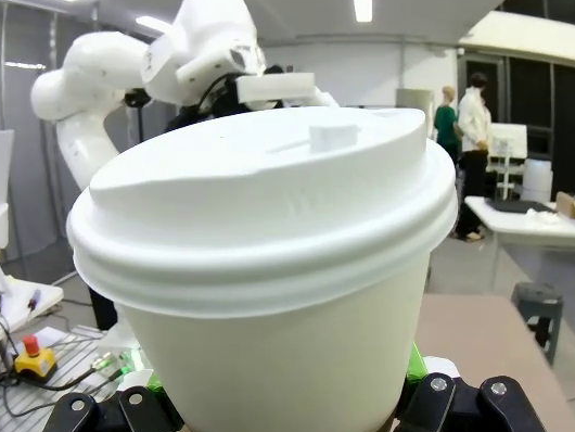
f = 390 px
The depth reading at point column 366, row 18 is four hundred sixty-two centimetres.
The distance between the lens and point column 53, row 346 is eighty-six centimetres.
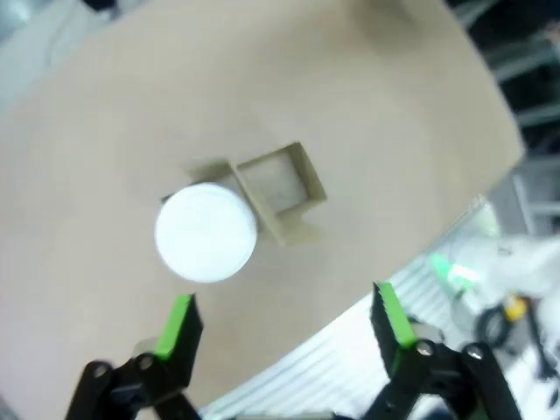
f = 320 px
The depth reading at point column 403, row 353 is ten centimetres.
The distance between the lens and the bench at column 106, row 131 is forty-one centimetres.
